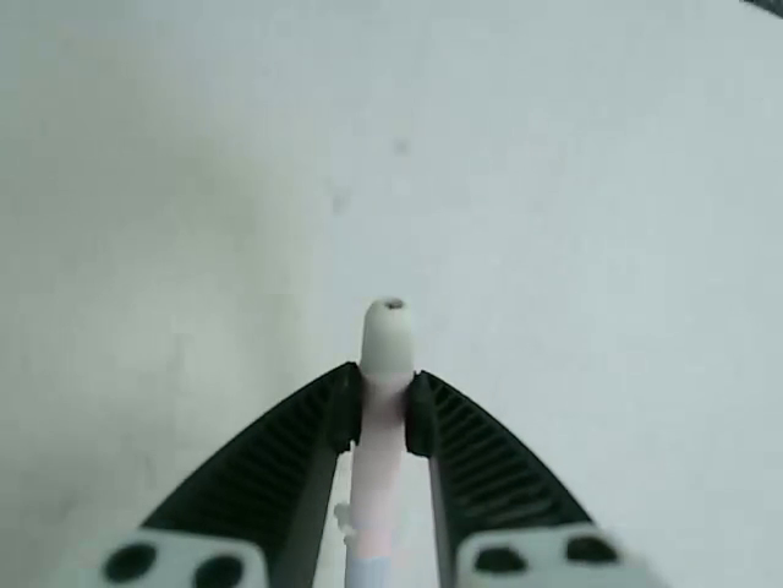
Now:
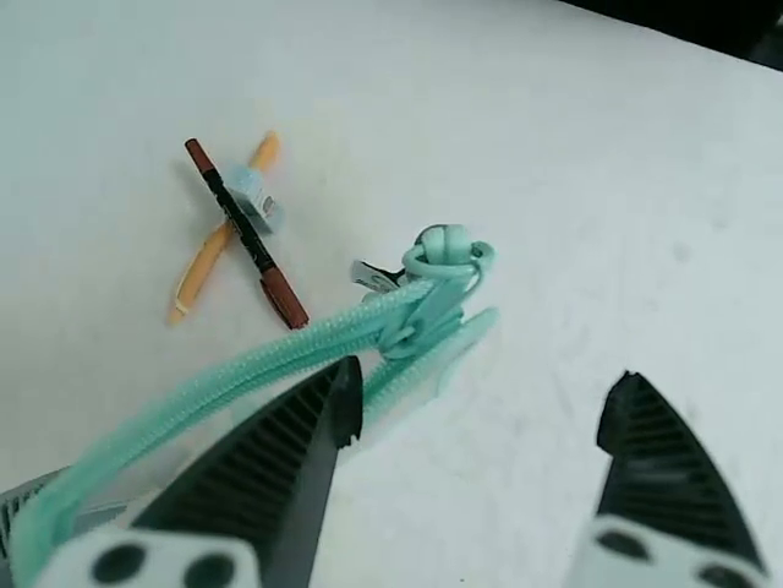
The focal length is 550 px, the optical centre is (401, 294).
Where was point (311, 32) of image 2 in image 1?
out of view
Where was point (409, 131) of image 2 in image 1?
out of view
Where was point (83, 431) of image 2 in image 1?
out of view
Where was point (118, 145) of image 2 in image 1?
out of view
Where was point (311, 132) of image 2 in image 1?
out of view
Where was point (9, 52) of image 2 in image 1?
out of view
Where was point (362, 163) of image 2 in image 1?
out of view
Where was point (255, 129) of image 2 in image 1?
out of view
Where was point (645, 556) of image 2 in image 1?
on the gripper
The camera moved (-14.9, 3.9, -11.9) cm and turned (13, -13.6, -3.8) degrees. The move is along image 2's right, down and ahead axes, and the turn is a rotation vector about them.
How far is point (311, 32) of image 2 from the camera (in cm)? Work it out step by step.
Match in image 1: out of view, so can't triangulate
Depth by eye ~ 38.5 cm
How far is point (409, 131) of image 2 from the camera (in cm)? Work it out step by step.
Match in image 1: out of view, so can't triangulate
Depth by eye ~ 36.6 cm
